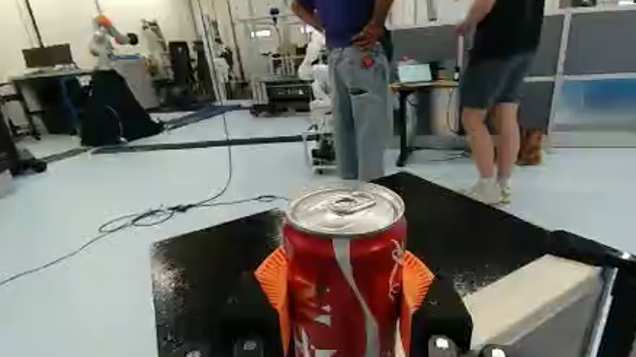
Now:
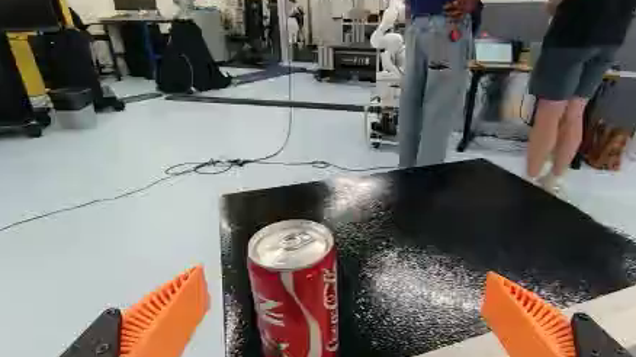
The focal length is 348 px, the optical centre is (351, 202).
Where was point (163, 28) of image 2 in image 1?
[82, 81]
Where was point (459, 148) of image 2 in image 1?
[398, 164]
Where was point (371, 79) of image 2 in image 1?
[306, 108]
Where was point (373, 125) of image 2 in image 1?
[314, 152]
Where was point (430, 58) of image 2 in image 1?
[349, 85]
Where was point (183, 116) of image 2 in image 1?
[114, 169]
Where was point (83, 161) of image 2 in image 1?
[4, 232]
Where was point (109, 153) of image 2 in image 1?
[33, 218]
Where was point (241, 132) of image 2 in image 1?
[180, 177]
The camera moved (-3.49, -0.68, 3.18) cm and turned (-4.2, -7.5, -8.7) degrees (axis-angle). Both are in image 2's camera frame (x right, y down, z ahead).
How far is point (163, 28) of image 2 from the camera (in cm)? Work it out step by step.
Same point in image 1: (82, 81)
Lens distortion: small
Corrected for the turn = (82, 81) rotated by (4.2, 7.5, 8.7) degrees = (163, 29)
Parallax in y = 29 − 28 = 1 px, too small to triangulate
Estimated depth ≈ 589.4 cm
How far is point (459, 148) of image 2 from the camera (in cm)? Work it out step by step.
Same point in image 1: (398, 164)
Lens distortion: small
Corrected for the turn = (398, 164) rotated by (4.2, 7.5, 8.7) degrees = (454, 148)
Parallax in x = 454 − 459 = -5 px, too small to triangulate
Estimated depth ≈ 319.3 cm
